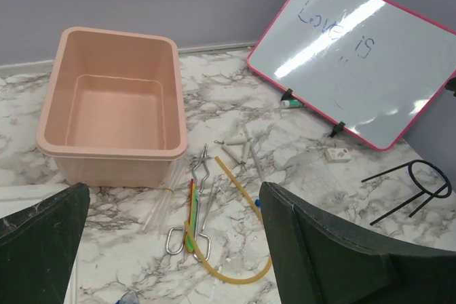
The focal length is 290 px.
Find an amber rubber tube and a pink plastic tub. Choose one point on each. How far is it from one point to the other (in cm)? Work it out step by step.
Amber rubber tube: at (236, 281), depth ≈ 48.2 cm
Pink plastic tub: at (112, 131), depth ≈ 60.5 cm
Gap in the image plane ≈ 34.7 cm
Depth gap = 60.5 - 48.2 = 12.3 cm
Straight-line distance = sqrt(gap in the image plane^2 + depth gap^2) = sqrt(34.7^2 + 12.3^2) = 36.8 cm
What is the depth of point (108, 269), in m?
0.457
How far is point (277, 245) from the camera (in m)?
0.123
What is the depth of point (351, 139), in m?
0.746
